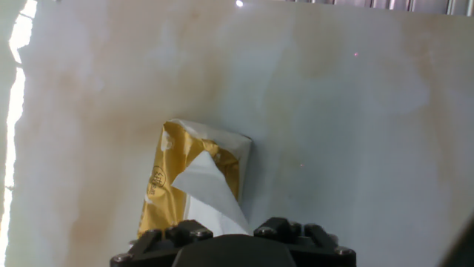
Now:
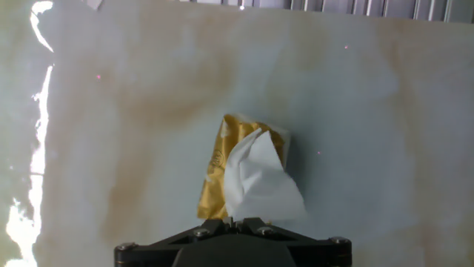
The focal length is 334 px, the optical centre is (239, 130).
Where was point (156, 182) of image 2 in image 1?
[129, 214]
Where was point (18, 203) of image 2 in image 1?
out of view
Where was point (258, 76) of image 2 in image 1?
[255, 85]
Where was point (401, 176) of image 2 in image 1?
[433, 210]
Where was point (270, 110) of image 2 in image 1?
[270, 126]
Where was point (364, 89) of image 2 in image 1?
[387, 101]
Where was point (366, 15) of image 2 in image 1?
[389, 9]
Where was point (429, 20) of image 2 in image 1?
[467, 15]
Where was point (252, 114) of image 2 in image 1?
[248, 131]
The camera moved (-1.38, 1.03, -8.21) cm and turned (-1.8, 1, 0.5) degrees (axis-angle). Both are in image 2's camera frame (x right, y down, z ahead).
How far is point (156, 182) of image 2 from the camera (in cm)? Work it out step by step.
Match in image 1: (129, 214)
Lens distortion: small
Corrected for the turn = (129, 214) rotated by (1.8, -1, -0.5) degrees = (124, 204)
Shift in x = 124 - 156 = -32 px
Pixels from centre = 124 - 239 = -115 px
Depth = (focal length * move right - pixels from centre * move ahead) / shift = (334 * (-1.38) - (-115) * (-8.21)) / (-32) = (-460.92 - 944.15) / (-32) = -1405.07 / (-32) = 43.9 cm
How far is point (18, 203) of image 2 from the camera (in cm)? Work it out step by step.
Match in image 1: out of view, so can't triangulate
Depth ~ 44.9 cm
